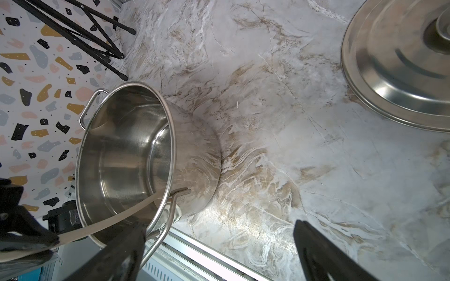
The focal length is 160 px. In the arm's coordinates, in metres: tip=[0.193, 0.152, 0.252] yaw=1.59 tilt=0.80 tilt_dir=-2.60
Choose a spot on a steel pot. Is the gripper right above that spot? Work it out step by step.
Steel pot: at (149, 147)
Going straight down, the gripper lands at: (279, 192)
Gap right in the image ≈ -0.334 m
Gap up in the image ≈ 0.099 m
Image right, in the arm's axes = (cos(yaw), sin(yaw)) = (cos(1.59), sin(1.59)) = (-0.019, 1.000)
Image up, in the arm's axes = (-sin(yaw), cos(yaw)) = (-1.000, -0.019)
Move = gap right × image right + gap up × image up = -0.334 × (-0.019, 1.000) + 0.099 × (-1.000, -0.019) = (-0.093, -0.336) m
Target = tip + move = (0.193, 0.152) + (-0.093, -0.336) = (0.100, -0.184) m
Length of the move = √((-0.093)² + (-0.336)²) = 0.349 m
Lined up (within 0.02 m)? 0.349 ≥ 0.02, so no
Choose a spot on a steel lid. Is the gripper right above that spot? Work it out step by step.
Steel lid: at (396, 50)
Going straight down, the gripper lands at: (279, 192)
Gap right in the image ≈ 0.192 m
Gap up in the image ≈ 0.210 m
Image right, in the arm's axes = (cos(yaw), sin(yaw)) = (cos(1.59), sin(1.59)) = (-0.019, 1.000)
Image up, in the arm's axes = (-sin(yaw), cos(yaw)) = (-1.000, -0.019)
Move = gap right × image right + gap up × image up = 0.192 × (-0.019, 1.000) + 0.210 × (-1.000, -0.019) = (-0.214, 0.188) m
Target = tip + move = (0.193, 0.152) + (-0.214, 0.188) = (-0.021, 0.340) m
Length of the move = √((-0.214)² + 0.188²) = 0.285 m
Lined up (within 0.02 m)? 0.285 ≥ 0.02, so no
